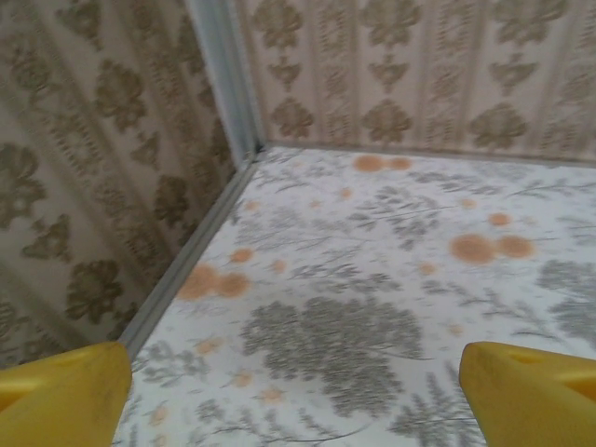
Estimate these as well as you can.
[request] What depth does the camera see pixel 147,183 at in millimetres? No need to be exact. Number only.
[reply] 412
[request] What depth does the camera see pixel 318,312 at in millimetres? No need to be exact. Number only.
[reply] 331
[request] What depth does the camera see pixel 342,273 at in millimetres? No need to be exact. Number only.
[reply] 359
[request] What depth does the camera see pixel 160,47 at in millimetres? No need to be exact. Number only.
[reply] 402
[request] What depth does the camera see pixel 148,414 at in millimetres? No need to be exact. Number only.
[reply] 285
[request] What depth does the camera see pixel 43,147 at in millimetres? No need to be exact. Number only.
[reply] 292
